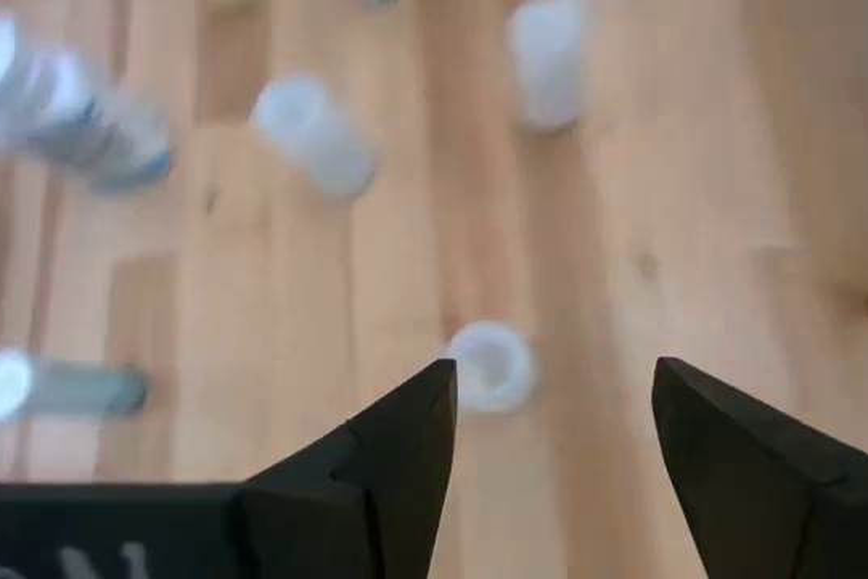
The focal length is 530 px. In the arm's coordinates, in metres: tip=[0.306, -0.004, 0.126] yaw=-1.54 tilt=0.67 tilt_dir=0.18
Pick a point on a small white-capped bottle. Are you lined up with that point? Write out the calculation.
Small white-capped bottle: pixel (489, 362)
Where the gripper would land if lowered vertically: (564, 424)
Offset right in the image ~ -0.034 m
Offset up in the image ~ 0.029 m
Image right, in the arm's axes = (cos(yaw), sin(yaw)) = (cos(-1.54), sin(-1.54)) = (0.031, -1.000)
Image up, in the arm's axes = (-sin(yaw), cos(yaw)) = (1.000, 0.031)
Move = offset right * image right + offset up * image up = -0.034 * (0.031, -1.000) + 0.029 * (1.000, 0.031) = (0.028, 0.035) m
New position = tip + move = (0.306, -0.004) + (0.028, 0.035) = (0.334, 0.031) m
Length of the move = sqrt(0.028**2 + 0.035**2) = 0.045 m
Lined up (within 0.02 m)? 0.045 >= 0.02, so no
